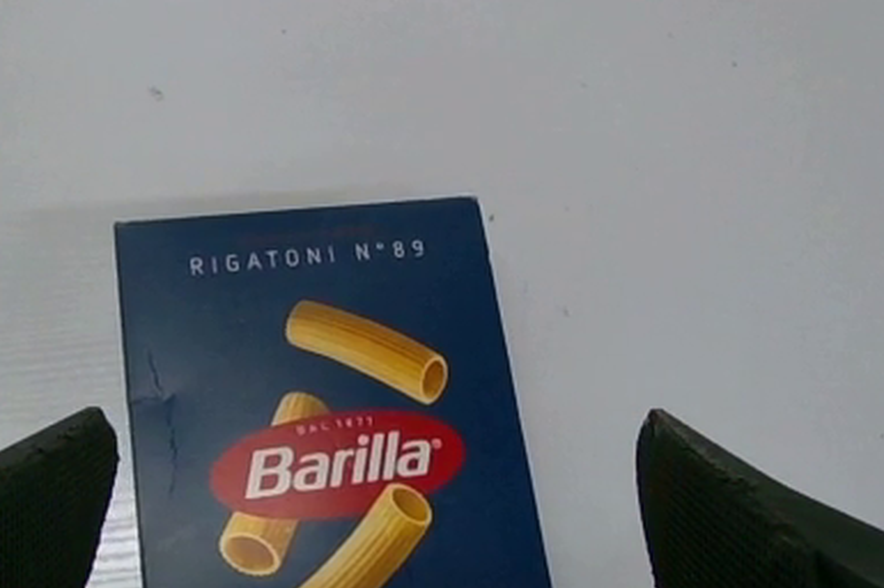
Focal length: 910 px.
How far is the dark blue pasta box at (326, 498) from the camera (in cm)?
31.0
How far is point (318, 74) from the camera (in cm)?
43.4
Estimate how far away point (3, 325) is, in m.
0.372
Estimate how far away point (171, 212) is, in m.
0.400
